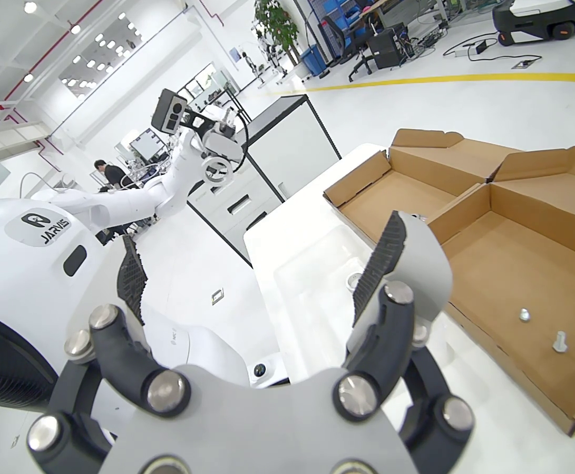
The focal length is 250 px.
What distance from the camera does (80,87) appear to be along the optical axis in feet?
15.92

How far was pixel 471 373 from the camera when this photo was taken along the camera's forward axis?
362 mm

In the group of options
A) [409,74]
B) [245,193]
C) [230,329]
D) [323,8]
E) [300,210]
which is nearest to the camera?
[300,210]

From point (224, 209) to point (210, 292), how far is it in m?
1.19

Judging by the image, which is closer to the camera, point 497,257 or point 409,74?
point 497,257

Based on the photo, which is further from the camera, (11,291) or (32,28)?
(32,28)

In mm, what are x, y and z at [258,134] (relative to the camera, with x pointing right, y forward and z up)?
(-135, 1061, 440)

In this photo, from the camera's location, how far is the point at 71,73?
4.70 meters

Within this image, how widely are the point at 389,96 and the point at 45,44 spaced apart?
6222 millimetres

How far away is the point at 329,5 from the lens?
3644mm

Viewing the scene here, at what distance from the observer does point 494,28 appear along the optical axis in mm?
2448

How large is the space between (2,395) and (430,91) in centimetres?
315.2

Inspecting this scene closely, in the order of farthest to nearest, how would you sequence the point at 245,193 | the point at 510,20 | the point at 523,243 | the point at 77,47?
the point at 77,47 → the point at 510,20 → the point at 245,193 → the point at 523,243

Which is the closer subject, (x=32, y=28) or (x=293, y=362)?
(x=293, y=362)

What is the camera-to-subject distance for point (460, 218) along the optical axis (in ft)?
1.64

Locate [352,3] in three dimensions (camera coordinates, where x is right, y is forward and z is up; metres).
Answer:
(0.958, 3.474, 3.425)

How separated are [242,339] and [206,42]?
6036mm

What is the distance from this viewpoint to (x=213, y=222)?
1182 mm

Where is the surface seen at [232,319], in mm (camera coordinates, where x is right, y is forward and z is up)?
(-391, 1734, -566)

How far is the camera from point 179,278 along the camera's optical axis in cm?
265.6

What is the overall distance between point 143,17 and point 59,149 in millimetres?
3410

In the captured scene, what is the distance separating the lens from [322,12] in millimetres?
3786

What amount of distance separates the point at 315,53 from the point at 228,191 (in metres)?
4.29
